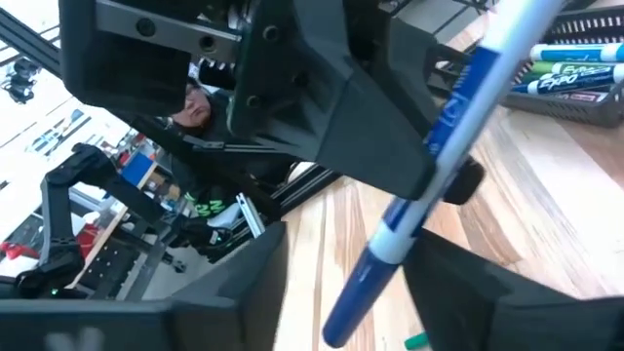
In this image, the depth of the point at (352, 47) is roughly 0.14 m.
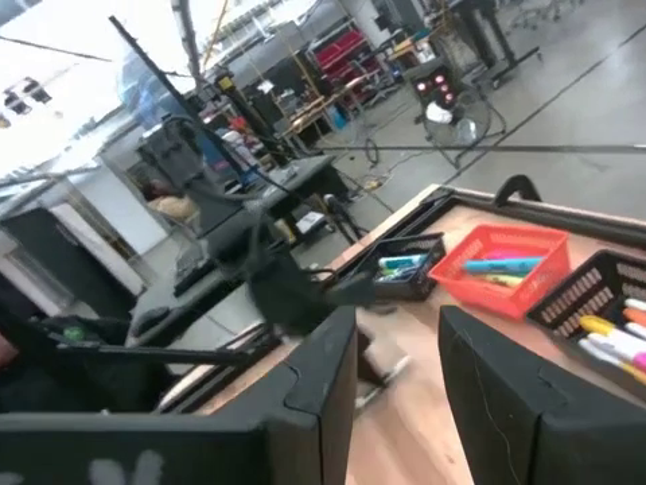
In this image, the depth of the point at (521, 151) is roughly 2.94 m.
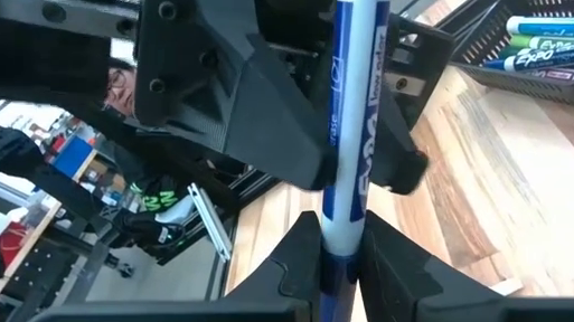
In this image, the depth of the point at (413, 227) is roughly 0.37 m.
